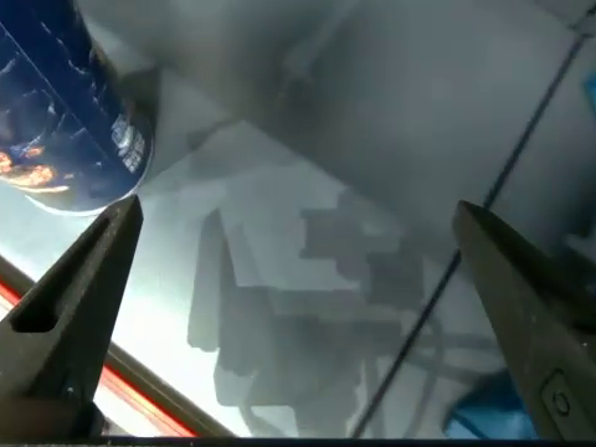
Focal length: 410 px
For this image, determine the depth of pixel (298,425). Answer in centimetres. That's 18.1 cm.
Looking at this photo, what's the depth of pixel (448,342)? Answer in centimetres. About 20.0 cm from the camera.
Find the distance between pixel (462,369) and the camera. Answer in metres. 0.197 m from the camera.
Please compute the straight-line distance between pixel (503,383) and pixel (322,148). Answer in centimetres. My estimate is 14.0 cm.
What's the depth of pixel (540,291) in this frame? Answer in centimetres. 8.9 cm, roughly.
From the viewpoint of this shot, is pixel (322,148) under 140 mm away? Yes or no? No.
